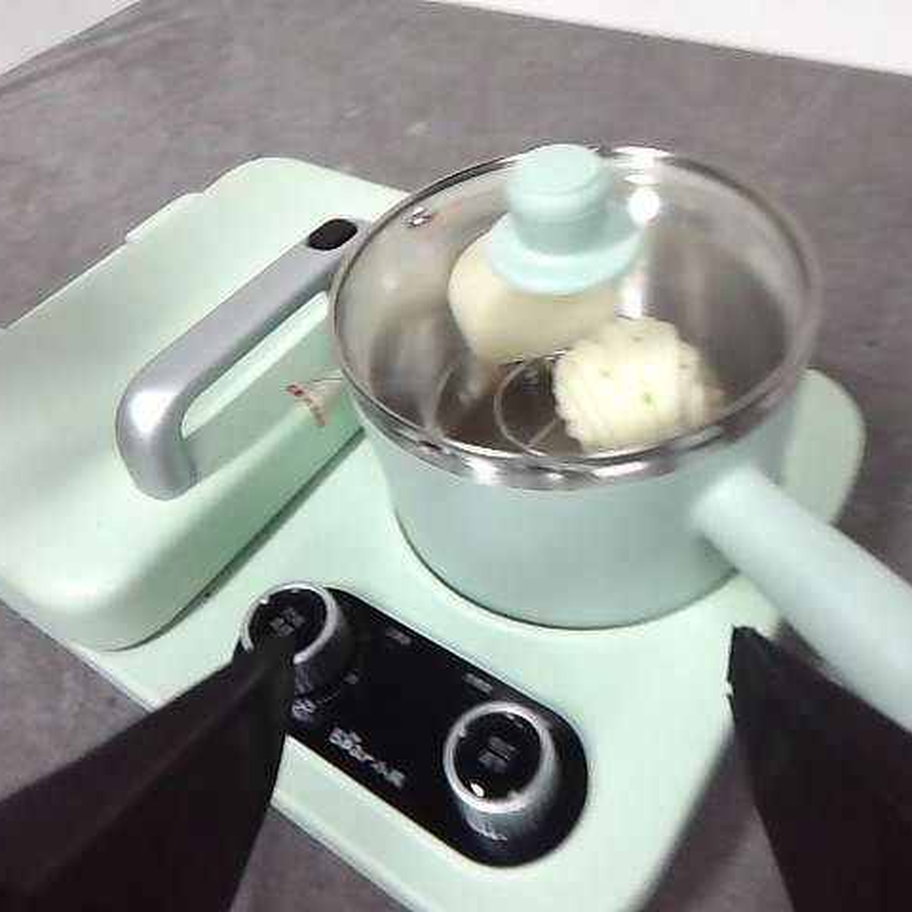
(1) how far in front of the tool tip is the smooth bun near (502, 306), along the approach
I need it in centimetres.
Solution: 21.7 cm
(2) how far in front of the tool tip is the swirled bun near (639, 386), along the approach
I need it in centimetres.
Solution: 16.8 cm
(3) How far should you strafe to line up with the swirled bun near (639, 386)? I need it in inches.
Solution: 1.7 in right
